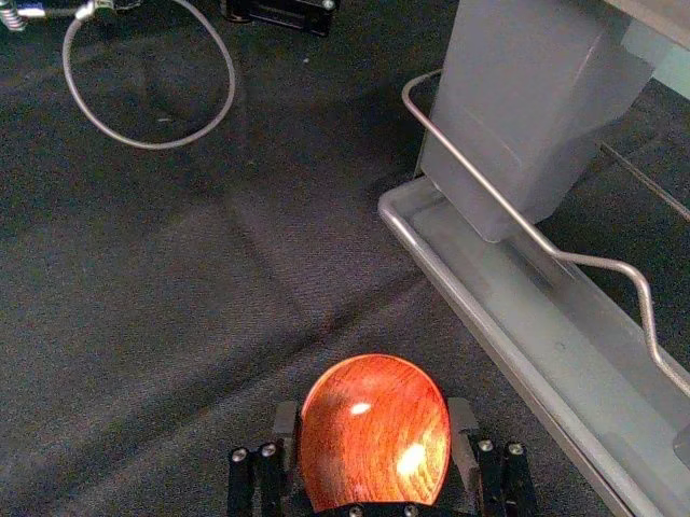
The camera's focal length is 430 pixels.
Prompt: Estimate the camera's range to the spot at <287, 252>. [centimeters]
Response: Around 24.5 cm

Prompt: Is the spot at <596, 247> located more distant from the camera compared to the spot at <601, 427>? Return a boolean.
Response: True

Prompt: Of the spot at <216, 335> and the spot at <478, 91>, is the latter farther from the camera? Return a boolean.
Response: False

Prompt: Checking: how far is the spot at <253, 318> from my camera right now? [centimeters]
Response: Around 22.2 cm

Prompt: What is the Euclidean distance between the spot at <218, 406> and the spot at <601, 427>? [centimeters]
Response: Around 17.4 cm

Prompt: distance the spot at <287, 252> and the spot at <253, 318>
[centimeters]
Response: Around 4.4 cm

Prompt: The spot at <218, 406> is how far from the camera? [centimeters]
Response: Around 19.7 cm

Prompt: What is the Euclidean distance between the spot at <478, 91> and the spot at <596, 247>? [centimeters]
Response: Around 14.4 cm

